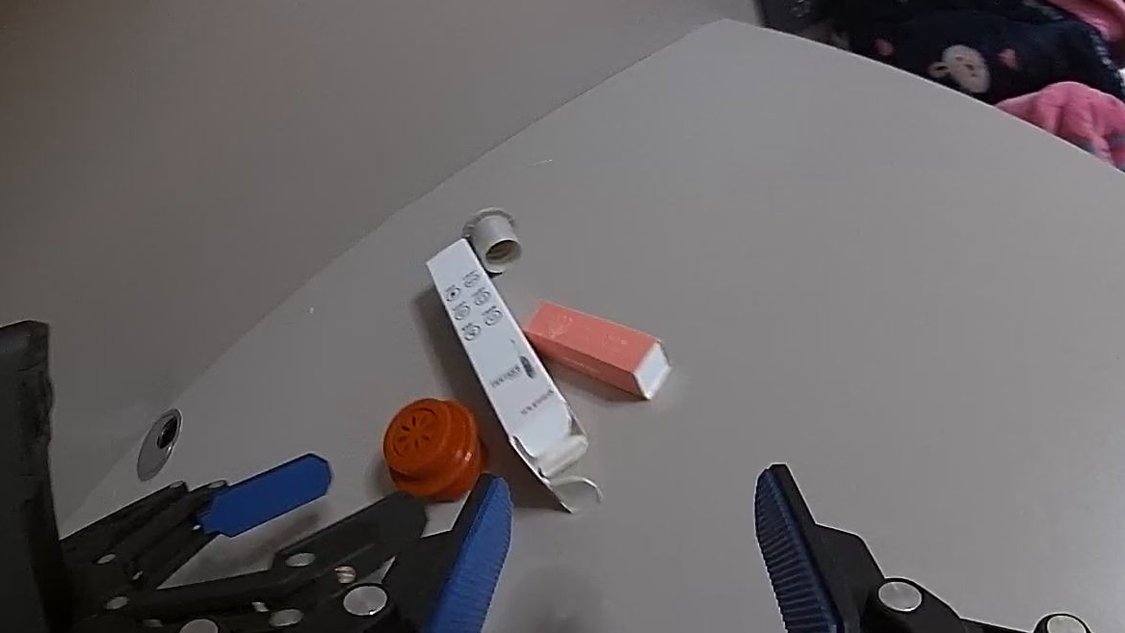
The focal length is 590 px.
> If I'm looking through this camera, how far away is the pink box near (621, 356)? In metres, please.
0.236 m
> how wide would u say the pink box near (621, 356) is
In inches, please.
1.0 in
